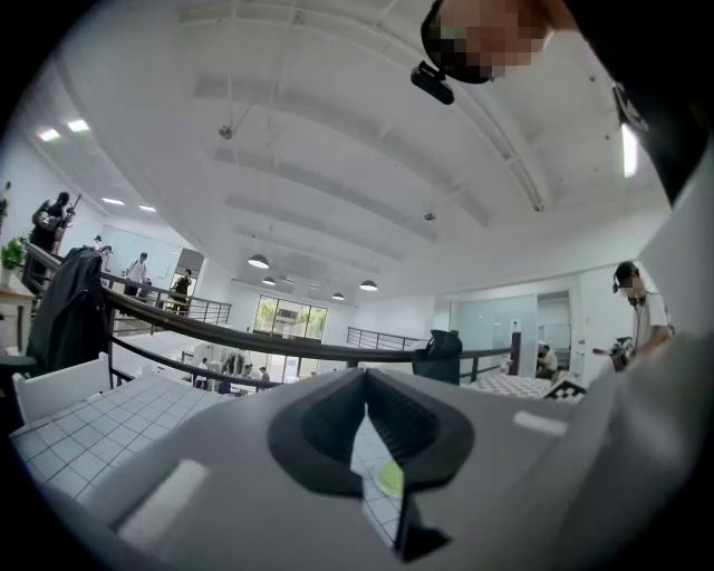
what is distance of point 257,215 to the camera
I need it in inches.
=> 146.6in
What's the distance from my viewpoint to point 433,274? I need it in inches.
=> 164.1in
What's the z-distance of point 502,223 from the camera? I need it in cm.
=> 277.4cm
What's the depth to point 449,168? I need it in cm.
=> 207.8cm
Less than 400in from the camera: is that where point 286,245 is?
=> yes
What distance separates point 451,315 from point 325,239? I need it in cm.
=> 460.4cm
